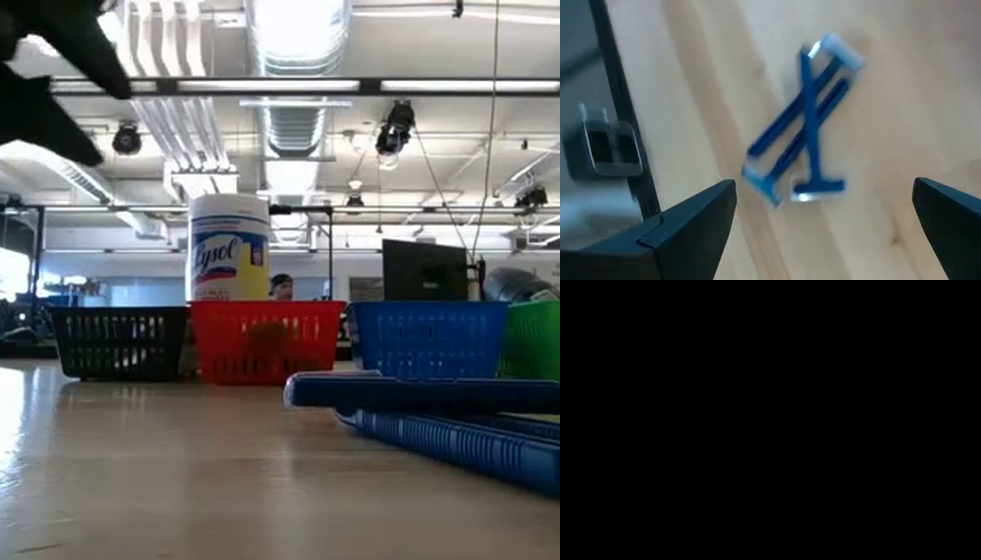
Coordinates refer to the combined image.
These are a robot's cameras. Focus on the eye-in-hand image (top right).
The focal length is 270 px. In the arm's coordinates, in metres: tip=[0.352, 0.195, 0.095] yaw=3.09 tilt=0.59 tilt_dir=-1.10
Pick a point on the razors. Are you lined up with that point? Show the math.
Razors: pixel (811, 121)
Going straight down, the gripper lands at: (863, 191)
Gap right in the picture ≈ -0.036 m
Gap up in the picture ≈ 0.054 m
Picture right, in the arm's axes = (cos(yaw), sin(yaw)) = (cos(3.09), sin(3.09)) = (-0.999, 0.052)
Picture up, in the arm's axes = (-sin(yaw), cos(yaw)) = (-0.052, -0.999)
Move = gap right * picture right + gap up * picture up = -0.036 * (-0.999, 0.052) + 0.054 * (-0.052, -0.999) = (0.033, -0.056) m
Target = tip + move = (0.352, 0.195) + (0.033, -0.056) = (0.385, 0.139) m
Length of the move = sqrt(0.033^2 + (-0.056)^2) = 0.065 m
Lined up (within 0.02 m)? 0.065 >= 0.02, so no
